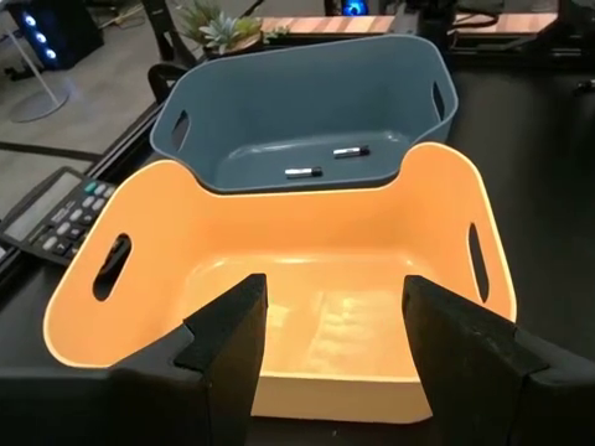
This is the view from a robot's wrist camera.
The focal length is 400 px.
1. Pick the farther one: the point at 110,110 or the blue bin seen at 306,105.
The point at 110,110, it's more distant.
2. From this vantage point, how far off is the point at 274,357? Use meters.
0.348 m from the camera.
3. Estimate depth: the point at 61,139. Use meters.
I'd estimate 2.791 m.
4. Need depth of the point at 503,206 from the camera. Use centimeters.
That's 44.3 cm.
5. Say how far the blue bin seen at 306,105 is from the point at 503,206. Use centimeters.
The distance is about 29.2 cm.
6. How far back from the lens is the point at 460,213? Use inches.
Close to 13.3 in.
